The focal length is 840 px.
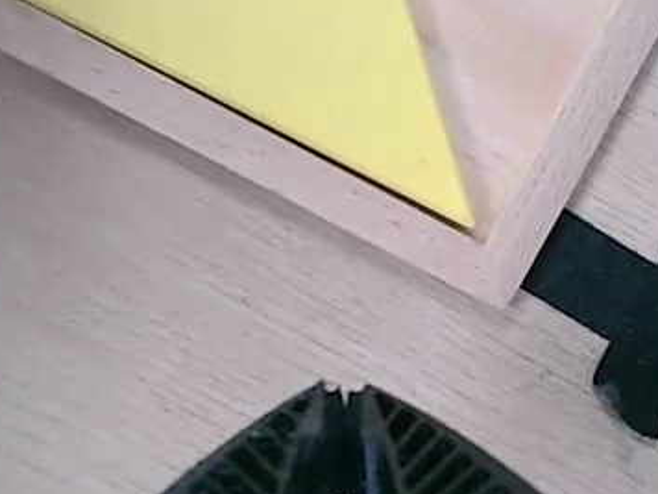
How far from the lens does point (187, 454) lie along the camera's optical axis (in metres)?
0.18

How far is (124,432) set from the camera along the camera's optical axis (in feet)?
0.59

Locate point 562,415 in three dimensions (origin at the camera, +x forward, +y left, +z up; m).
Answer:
(0.176, -0.050, -0.036)

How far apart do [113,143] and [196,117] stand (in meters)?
0.02

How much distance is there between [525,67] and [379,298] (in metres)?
0.06

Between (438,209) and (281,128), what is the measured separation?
0.04m

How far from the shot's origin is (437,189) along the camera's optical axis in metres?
0.17

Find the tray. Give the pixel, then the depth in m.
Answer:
[610,97], 0.165 m

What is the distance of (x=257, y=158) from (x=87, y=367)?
5.6 cm

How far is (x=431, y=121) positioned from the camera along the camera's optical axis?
0.541ft

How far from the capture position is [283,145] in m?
0.17

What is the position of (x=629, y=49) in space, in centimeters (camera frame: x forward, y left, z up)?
(16.5, -6.0, 3.9)

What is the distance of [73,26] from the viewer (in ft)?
0.55

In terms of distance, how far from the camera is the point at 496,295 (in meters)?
0.17

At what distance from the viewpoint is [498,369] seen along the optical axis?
0.17 meters
